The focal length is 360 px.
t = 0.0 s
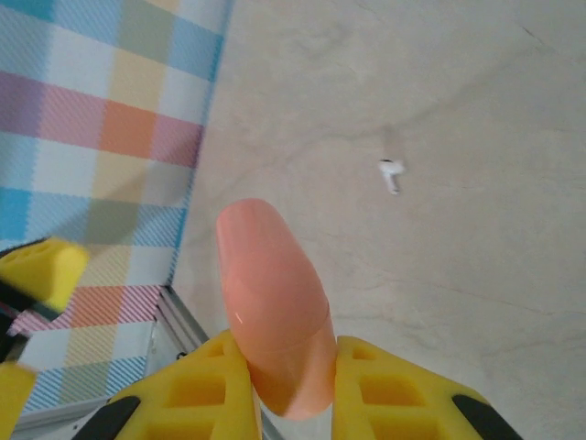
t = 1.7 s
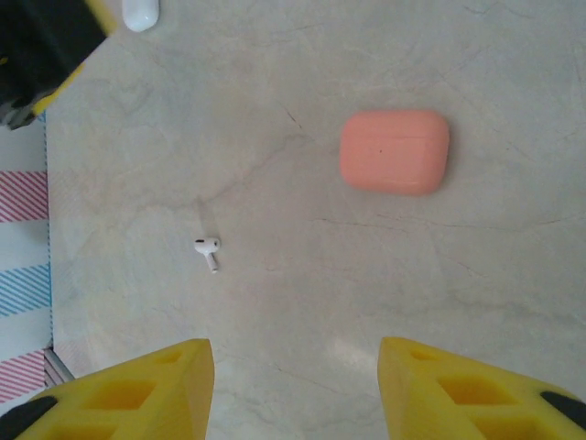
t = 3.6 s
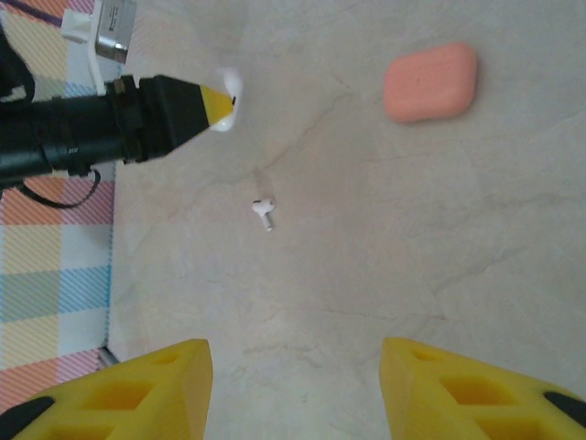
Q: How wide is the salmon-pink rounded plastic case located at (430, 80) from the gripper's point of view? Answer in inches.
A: 2.3 inches
